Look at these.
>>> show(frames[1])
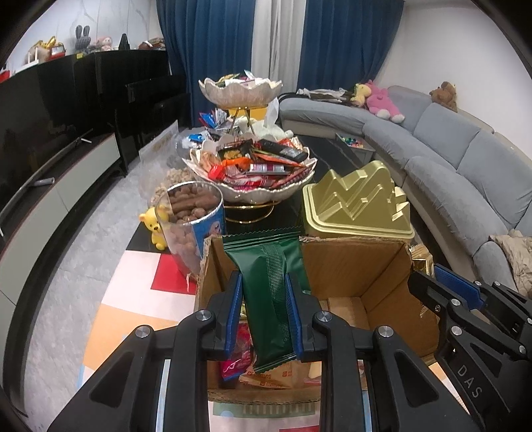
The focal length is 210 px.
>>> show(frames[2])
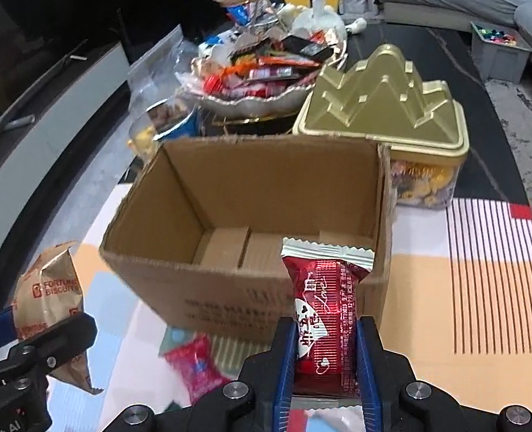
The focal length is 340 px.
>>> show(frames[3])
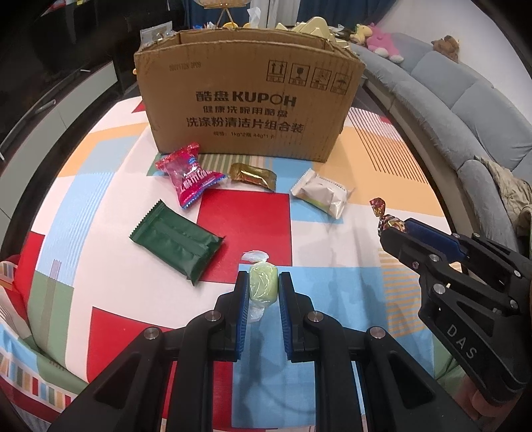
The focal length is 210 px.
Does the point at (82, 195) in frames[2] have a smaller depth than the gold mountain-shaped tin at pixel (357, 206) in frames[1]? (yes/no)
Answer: no
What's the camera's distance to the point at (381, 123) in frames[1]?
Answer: 142.0 centimeters
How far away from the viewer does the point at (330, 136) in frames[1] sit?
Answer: 165.6 centimeters
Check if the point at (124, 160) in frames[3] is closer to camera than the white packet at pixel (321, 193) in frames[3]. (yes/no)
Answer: no
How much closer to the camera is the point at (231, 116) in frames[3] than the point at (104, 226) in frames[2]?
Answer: 32.0 centimeters
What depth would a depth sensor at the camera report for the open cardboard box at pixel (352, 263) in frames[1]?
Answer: 23.1 centimeters
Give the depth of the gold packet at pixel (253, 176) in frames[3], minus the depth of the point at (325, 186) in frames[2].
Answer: -11.2 centimeters
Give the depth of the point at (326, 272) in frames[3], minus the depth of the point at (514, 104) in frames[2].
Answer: -93.4 centimeters
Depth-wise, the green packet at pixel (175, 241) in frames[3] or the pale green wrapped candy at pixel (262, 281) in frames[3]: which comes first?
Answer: the pale green wrapped candy
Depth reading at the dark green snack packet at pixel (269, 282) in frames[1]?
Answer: 12.3 centimeters
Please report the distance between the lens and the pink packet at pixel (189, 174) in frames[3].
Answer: 19.9 centimeters
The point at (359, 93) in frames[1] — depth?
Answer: 182.8 centimeters
